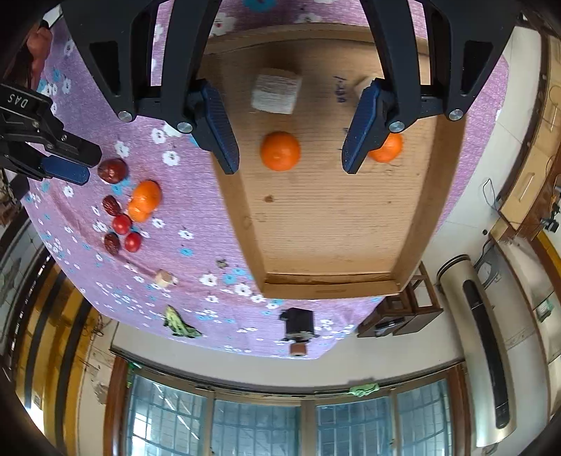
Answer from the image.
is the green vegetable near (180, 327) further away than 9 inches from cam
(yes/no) yes
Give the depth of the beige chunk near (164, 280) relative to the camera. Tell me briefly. Roughly 12 inches.
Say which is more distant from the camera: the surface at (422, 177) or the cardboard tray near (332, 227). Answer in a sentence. The cardboard tray near (332, 227) is further away.
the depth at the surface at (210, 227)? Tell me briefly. Roughly 10 inches from the viewpoint.
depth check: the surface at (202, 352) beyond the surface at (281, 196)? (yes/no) yes
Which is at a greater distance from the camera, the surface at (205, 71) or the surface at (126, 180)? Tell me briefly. The surface at (126, 180), I'd say.
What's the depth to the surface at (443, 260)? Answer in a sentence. Its depth is about 59 inches.
